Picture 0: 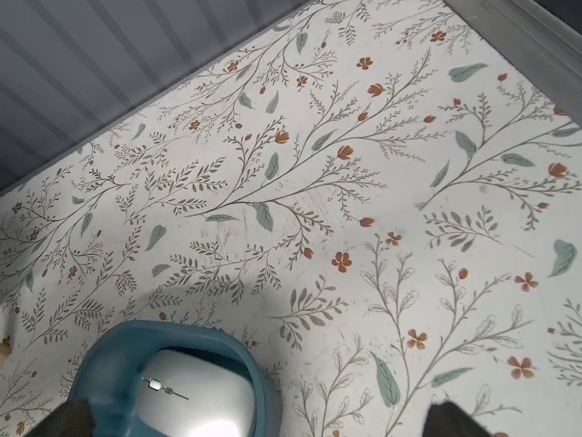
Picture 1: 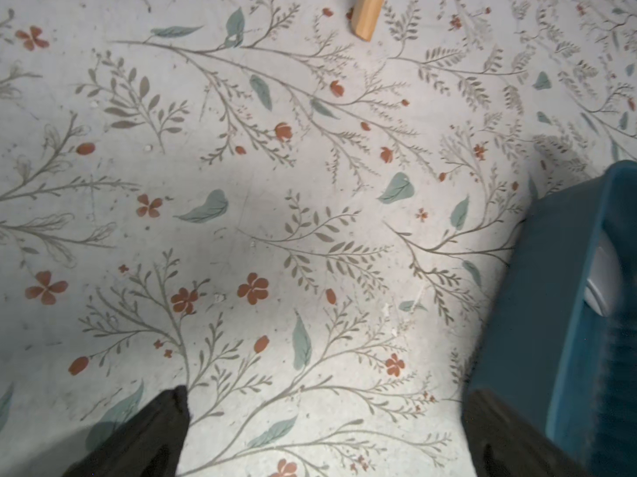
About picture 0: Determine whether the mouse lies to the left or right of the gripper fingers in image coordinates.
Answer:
Left
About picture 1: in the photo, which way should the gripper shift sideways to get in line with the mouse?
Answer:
Right
